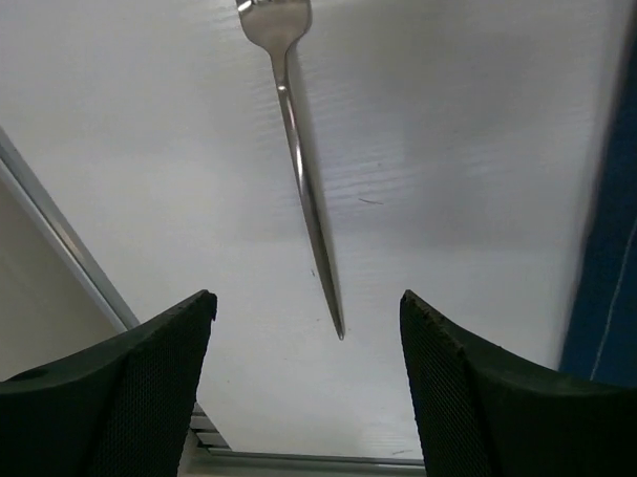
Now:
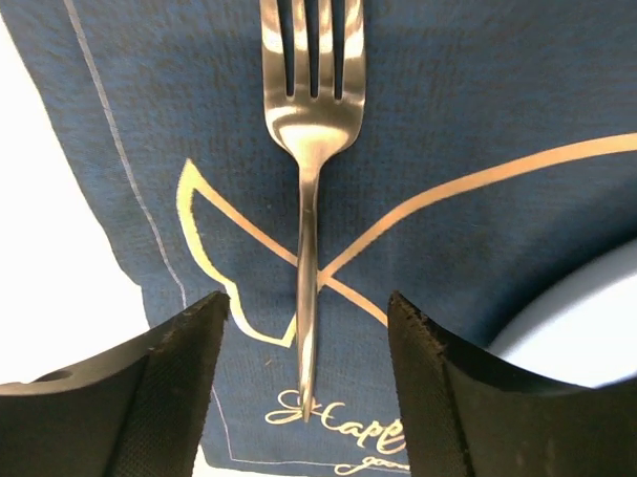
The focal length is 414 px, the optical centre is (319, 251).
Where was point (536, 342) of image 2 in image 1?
out of view
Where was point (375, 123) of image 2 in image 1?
moved
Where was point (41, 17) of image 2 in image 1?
out of view
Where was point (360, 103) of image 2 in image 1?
moved
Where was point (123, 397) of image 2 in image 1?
on the gripper
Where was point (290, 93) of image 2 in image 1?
moved
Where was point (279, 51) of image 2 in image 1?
out of view
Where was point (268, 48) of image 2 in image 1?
out of view
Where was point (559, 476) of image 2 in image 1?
on the gripper
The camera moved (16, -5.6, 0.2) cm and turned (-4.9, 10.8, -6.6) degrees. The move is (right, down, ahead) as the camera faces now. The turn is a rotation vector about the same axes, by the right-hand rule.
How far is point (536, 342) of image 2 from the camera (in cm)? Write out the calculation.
Same point in image 1: out of view, so can't triangulate
Estimated depth ≈ 14.1 cm
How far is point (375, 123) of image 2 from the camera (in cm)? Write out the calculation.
Same point in image 1: it moved, so can't triangulate
Estimated depth ≈ 11.1 cm
